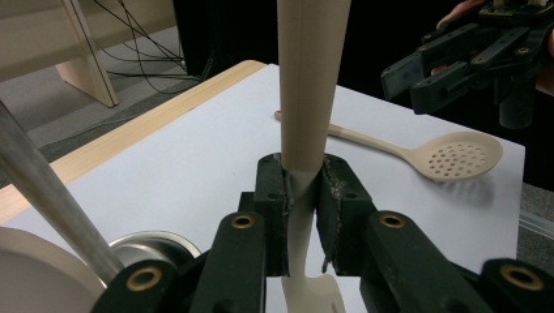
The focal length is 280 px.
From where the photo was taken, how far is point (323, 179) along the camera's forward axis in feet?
0.309

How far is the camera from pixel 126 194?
0.368 metres

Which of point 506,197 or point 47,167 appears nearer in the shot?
point 47,167

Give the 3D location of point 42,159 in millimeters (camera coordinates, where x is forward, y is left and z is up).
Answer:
(151, 126, -2)

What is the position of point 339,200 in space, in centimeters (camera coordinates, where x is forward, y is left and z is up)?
(7.8, -1.7, -1.2)

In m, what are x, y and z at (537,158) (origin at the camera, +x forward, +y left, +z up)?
(0.978, -0.906, -0.006)

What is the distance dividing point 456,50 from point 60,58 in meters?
1.689

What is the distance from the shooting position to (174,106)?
556 millimetres

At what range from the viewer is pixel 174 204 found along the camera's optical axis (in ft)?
1.181

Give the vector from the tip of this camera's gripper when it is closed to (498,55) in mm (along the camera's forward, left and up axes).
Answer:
(72, -137, 74)

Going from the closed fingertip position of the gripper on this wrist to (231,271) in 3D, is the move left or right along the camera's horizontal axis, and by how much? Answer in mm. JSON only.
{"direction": "left", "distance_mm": 18}

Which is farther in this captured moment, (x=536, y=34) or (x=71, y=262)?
(x=71, y=262)

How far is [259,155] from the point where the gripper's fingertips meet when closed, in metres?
0.319

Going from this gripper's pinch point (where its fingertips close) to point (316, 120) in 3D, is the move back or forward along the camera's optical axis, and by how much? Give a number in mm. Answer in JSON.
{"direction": "back", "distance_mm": 33}

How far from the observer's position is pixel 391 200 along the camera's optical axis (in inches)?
14.68

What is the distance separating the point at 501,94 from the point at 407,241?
8.04 inches

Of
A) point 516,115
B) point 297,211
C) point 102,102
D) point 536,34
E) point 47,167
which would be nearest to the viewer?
point 297,211

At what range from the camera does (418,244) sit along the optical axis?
2.44 inches

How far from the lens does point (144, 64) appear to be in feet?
6.718

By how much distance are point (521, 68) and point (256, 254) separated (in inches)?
8.50

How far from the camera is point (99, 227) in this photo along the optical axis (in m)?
0.331

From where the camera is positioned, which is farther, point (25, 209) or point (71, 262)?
point (25, 209)

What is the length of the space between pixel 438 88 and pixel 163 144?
1.260 ft

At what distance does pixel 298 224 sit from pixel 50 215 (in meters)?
0.153

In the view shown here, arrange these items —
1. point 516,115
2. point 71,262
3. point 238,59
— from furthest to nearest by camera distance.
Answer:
point 238,59, point 516,115, point 71,262

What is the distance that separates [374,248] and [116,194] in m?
0.381

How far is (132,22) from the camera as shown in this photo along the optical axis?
4.965 ft
